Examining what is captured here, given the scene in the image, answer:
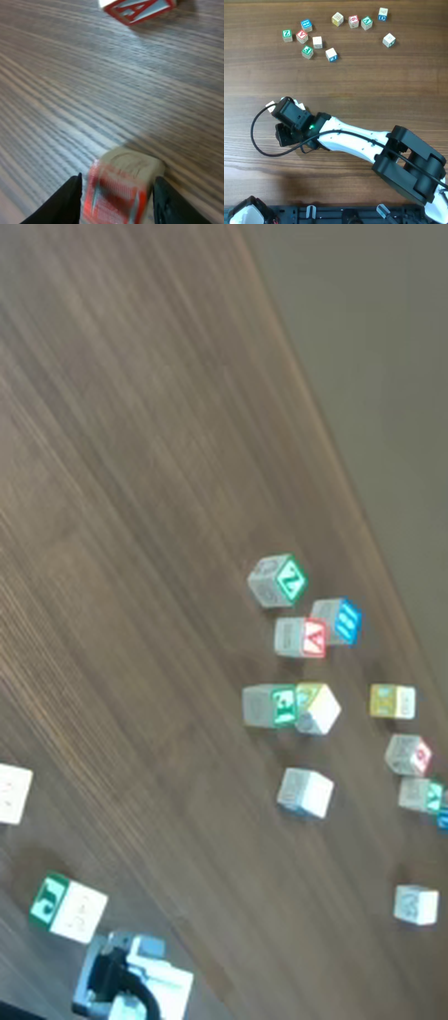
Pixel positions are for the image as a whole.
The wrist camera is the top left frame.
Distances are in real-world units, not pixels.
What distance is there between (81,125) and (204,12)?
9.9 centimetres

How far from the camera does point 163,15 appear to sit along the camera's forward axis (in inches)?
4.22

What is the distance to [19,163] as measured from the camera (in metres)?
0.181

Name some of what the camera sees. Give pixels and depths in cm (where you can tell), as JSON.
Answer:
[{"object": "red-lettered cube", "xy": [137, 7]}, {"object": "brown wooden table", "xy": [14, 93], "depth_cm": 17.6}, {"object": "small red-faced pale wooden cube", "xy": [126, 174], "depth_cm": 8.9}]

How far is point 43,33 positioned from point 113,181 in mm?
121

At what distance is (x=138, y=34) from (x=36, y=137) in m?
0.113

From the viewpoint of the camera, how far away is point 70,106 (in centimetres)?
14.5

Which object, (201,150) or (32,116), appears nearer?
(201,150)

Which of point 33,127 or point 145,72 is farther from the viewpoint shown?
point 33,127

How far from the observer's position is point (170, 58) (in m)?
0.108

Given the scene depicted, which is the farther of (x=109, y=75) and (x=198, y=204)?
(x=109, y=75)

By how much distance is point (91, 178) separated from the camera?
0.323ft

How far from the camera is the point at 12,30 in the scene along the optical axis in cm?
17.0

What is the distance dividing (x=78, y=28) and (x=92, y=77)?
3.5 centimetres

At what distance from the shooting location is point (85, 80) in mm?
137

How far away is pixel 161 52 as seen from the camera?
11.0cm

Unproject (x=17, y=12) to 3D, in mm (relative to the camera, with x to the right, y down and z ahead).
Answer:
(-77, -81, 165)

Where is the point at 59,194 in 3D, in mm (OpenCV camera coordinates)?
(-19, 30, 72)
